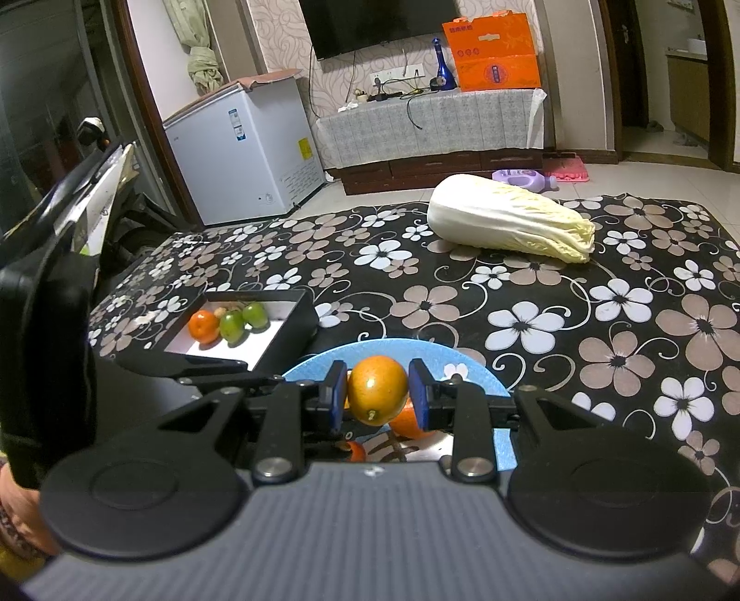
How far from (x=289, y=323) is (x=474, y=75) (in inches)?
62.20

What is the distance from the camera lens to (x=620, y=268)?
1.010 ft

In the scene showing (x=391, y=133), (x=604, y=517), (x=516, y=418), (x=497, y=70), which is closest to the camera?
(x=604, y=517)

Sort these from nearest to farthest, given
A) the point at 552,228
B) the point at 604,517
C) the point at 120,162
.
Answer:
the point at 604,517 → the point at 552,228 → the point at 120,162

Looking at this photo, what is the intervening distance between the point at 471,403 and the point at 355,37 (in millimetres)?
2233

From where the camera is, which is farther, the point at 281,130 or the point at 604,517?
the point at 281,130

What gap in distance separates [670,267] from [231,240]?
0.736m

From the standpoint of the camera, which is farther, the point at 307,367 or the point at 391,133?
the point at 391,133

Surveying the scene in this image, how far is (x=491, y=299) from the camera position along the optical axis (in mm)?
330

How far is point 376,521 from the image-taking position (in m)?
0.043

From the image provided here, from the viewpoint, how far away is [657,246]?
1.035ft

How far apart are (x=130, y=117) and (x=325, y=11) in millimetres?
1532

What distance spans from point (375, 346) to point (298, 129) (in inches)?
82.94

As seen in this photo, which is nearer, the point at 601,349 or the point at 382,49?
the point at 601,349

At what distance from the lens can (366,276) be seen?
0.419 m

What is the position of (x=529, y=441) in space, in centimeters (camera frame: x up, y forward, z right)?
(-3.5, 6.5, 3.4)

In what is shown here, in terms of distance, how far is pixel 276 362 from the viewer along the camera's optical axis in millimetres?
293

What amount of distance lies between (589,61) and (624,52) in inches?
49.03

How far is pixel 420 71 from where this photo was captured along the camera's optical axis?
5.787 feet

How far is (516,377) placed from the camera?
0.813 feet

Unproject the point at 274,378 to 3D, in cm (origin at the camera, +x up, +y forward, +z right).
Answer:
(-5.8, 20.0, -6.2)

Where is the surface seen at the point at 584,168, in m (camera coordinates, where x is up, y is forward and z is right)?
(0.628, 1.541, 1.136)

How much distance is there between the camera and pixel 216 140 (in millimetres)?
1784
